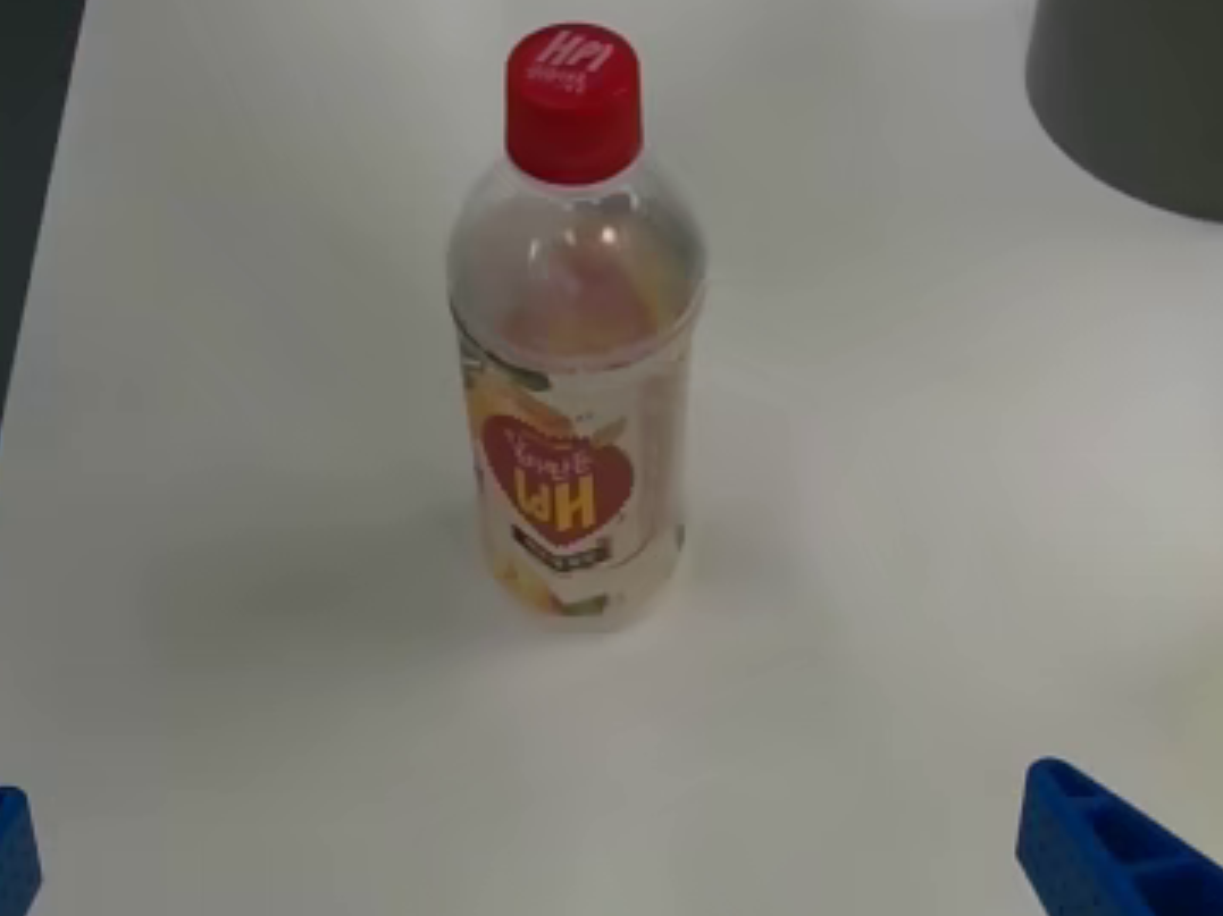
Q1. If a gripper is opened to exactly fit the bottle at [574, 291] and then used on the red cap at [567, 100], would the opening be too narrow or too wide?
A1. too wide

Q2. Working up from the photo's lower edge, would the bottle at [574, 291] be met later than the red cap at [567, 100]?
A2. no

